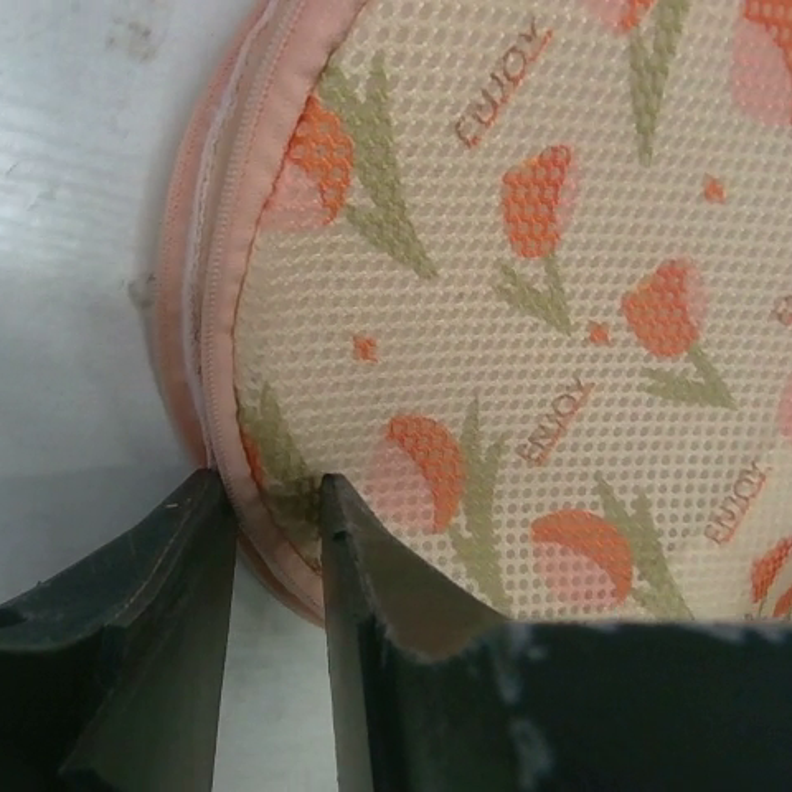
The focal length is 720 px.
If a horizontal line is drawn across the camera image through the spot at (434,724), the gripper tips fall above it.
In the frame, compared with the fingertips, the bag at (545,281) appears higher.
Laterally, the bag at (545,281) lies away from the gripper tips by 5.6 centimetres to the right.
